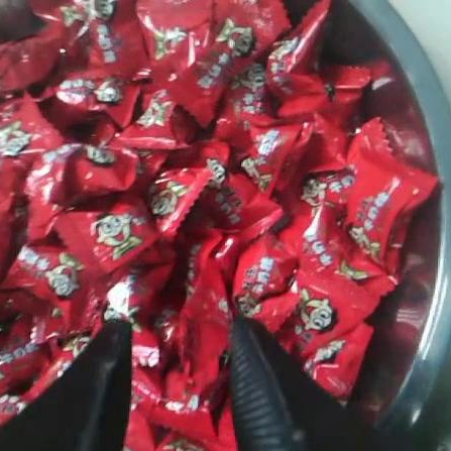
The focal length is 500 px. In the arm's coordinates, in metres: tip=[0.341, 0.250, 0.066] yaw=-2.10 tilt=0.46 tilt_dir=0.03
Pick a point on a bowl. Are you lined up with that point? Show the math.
Bowl: pixel (414, 320)
Going straight down, the gripper lands at: (223, 313)
Gap right in the image ≈ 0.062 m
Gap up in the image ≈ 0.004 m
Image right, in the arm's axes = (cos(yaw), sin(yaw)) = (cos(-2.10), sin(-2.10)) = (-0.505, -0.863)
Image up, in the arm's axes = (-sin(yaw), cos(yaw)) = (0.863, -0.505)
Move = gap right * image right + gap up * image up = 0.062 * (-0.505, -0.863) + 0.004 * (0.863, -0.505) = (-0.028, -0.056) m
Goal = tip + move = (0.341, 0.250) + (-0.028, -0.056) = (0.313, 0.194) m
Length of the move = sqrt((-0.028)^2 + (-0.056)^2) = 0.063 m
Lined up (within 0.02 m)? 0.063 >= 0.02, so no
